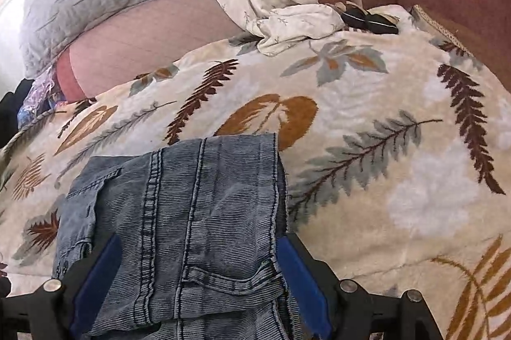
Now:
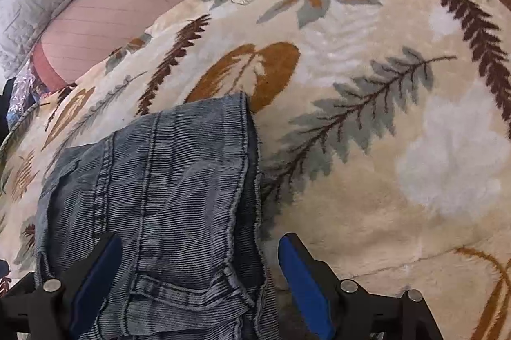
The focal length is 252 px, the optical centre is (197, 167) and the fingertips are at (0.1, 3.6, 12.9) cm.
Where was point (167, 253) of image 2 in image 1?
[213, 251]
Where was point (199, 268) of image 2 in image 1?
[243, 262]
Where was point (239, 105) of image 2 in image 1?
[272, 143]
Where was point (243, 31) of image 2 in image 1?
[269, 81]
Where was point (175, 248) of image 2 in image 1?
[220, 247]
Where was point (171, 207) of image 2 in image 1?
[217, 215]
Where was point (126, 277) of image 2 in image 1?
[174, 269]
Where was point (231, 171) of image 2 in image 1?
[268, 192]
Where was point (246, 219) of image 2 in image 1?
[279, 227]
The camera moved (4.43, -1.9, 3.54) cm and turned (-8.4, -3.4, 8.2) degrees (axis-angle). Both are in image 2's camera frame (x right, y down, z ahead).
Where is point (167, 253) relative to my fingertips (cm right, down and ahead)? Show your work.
Match in image 1: (213, 251)
Lens distortion: small
Without the rotation = (213, 251) rotated by (8.4, 3.4, -8.2) degrees = (236, 208)
Disparity in x = 236 − 167 = 69 px
Pixels from centre = 236 − 197 = 39 px
Depth = (focal length × move right − pixels from centre × move ahead) ÷ disparity = (252 × 4.43 − 39 × 3.54) ÷ 69 = (1116.36 − 138.06) ÷ 69 = 978.3 ÷ 69 = 14.2 cm
Right of the camera ≈ -1.8 cm
Down from the camera ≈ 5.1 cm
Offset = (right, down, depth) − fingertips = (-1.8, 5.1, 14.2) − (0.1, 3.6, 12.9) = (-1.9, 1.5, 1.3) cm
Between the fingers? maybe
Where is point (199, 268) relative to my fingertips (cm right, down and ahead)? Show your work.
Match in image 1: (243, 262)
Lens distortion: small
Without the rotation = (243, 262) rotated by (8.4, 3.4, -8.2) degrees = (267, 215)
Disparity in x = 267 − 199 = 68 px
Pixels from centre = 267 − 197 = 70 px
Depth = (focal length × move right − pixels from centre × move ahead) ÷ disparity = (252 × 4.43 − 70 × 3.54) ÷ 68 = (1116.36 − 247.8) ÷ 68 = 868.56 ÷ 68 = 12.8 cm
Right of the camera ≈ 0.1 cm
Down from the camera ≈ 5.5 cm
Offset = (right, down, depth) − fingertips = (0.1, 5.5, 12.8) − (0.1, 3.6, 12.9) = (0.0, 1.9, -0.1) cm
Between the fingers? maybe
